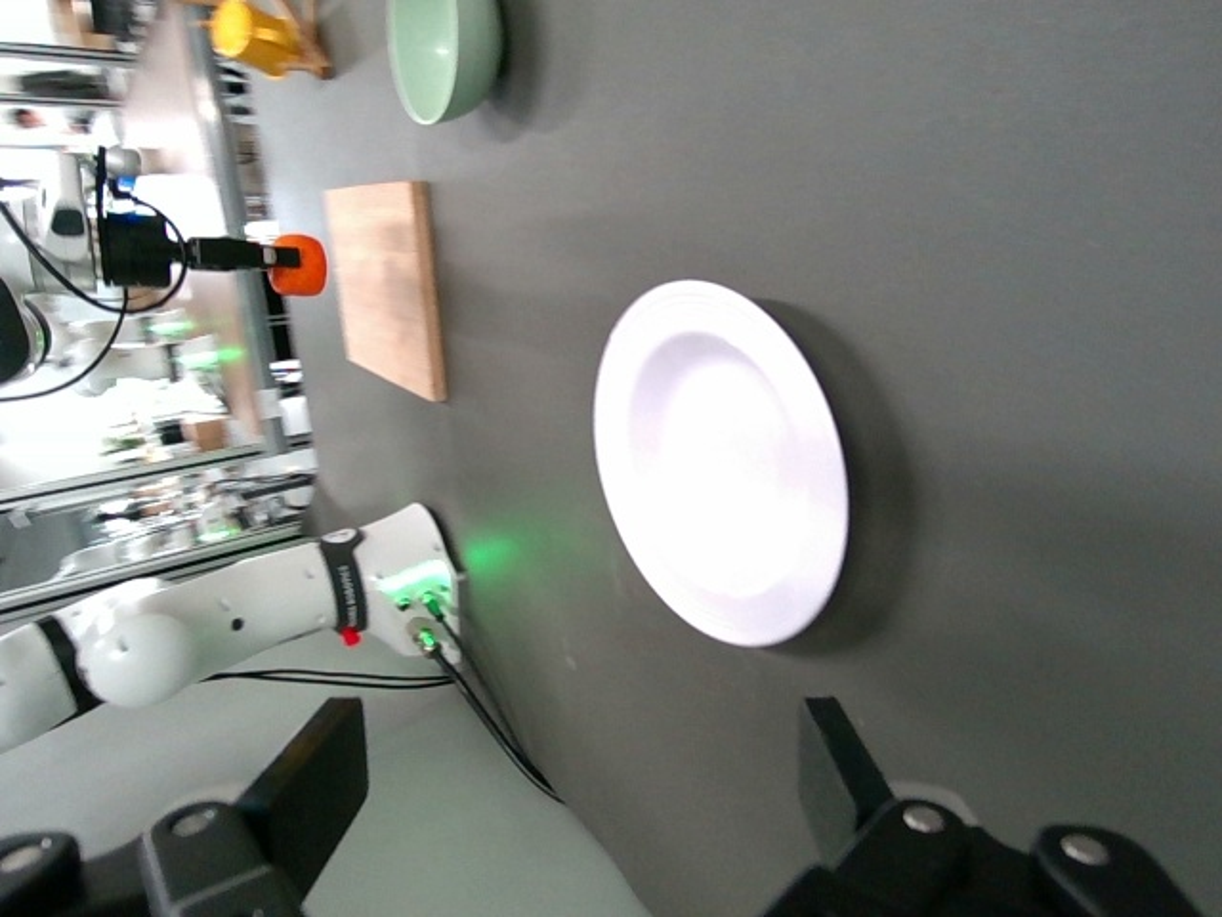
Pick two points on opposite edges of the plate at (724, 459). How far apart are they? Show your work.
Physical size: about 21.3 cm
Edges: (662, 285), (781, 642)
Size in pixels = sqrt((781 - 662)^2 + (642 - 285)^2) = 376 px
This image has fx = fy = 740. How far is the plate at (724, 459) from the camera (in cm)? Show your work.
Depth = focal length * physical size / size in pixels = 740 * 21.3 / 376 = 41.9 cm
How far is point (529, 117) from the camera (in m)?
0.572
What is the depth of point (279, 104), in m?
1.151
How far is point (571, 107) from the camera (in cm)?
52.4
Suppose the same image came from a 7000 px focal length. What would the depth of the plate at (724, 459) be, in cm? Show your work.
Depth = focal length * physical size / size in pixels = 7000 * 21.3 / 376 = 396.5 cm
